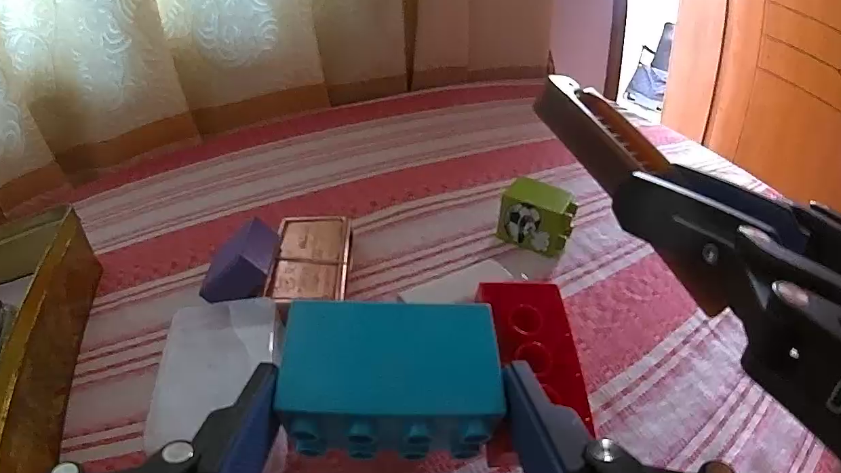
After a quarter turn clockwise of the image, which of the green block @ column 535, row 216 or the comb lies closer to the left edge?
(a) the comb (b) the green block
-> b
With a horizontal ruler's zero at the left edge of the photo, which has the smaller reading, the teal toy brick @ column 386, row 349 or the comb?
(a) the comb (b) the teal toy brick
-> b
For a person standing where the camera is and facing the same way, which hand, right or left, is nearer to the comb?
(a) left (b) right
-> b
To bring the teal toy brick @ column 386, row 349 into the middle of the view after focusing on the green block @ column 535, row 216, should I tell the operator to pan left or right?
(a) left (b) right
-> a
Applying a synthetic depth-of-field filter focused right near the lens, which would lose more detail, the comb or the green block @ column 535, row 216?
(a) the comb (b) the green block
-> b
